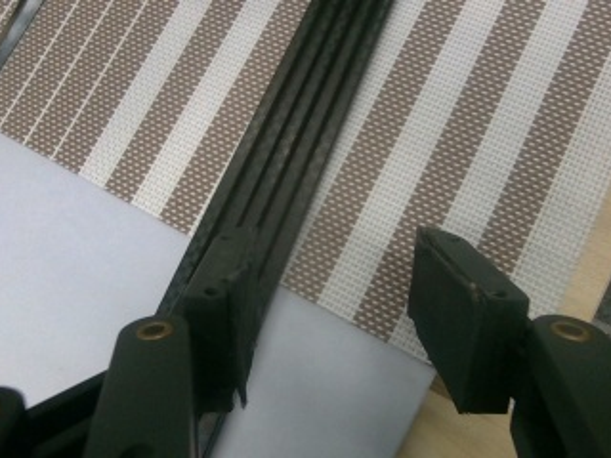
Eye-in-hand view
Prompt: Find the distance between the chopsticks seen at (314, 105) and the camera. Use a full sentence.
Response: The chopsticks seen at (314, 105) is at a depth of 130 mm.

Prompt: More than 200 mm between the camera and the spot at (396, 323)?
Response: No.

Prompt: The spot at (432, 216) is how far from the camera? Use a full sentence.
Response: The camera sees the spot at (432, 216) at a depth of 124 mm.

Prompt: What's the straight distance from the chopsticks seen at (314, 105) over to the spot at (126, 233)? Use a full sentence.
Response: The chopsticks seen at (314, 105) and the spot at (126, 233) sit about 73 mm from each other.

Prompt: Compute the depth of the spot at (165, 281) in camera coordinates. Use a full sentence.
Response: The distance from the camera to the spot at (165, 281) is 129 mm.

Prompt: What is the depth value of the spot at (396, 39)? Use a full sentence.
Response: Relative to the camera, the spot at (396, 39) sits at a depth of 135 mm.

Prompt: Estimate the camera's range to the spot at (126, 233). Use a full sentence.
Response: Seen from the camera, the spot at (126, 233) lies at a depth of 133 mm.

